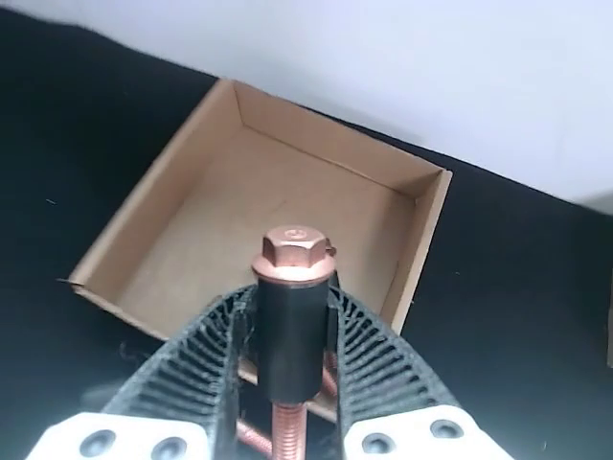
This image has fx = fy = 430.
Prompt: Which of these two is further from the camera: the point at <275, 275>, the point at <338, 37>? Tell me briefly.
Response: The point at <338, 37>.

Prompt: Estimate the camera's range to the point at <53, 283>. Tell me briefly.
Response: It's roughly 9.8 in from the lens.

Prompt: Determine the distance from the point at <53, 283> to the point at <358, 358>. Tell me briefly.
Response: Just about 8.6 in.

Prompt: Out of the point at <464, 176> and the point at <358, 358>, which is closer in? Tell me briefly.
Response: The point at <358, 358> is in front.

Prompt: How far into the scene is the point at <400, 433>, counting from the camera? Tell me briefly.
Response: I'd say 3.0 in.

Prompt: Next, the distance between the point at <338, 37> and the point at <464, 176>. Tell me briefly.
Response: I'd say 5.1 in.

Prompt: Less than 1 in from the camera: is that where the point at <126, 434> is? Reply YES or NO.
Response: NO

